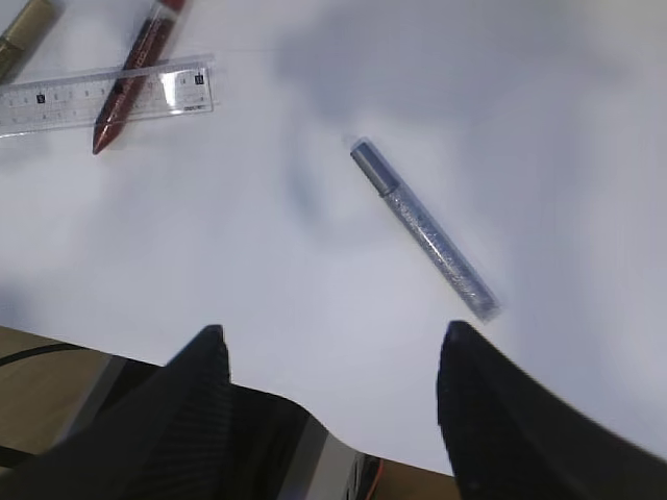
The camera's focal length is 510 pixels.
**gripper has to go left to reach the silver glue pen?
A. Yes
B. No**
B

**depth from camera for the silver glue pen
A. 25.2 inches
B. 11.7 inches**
B

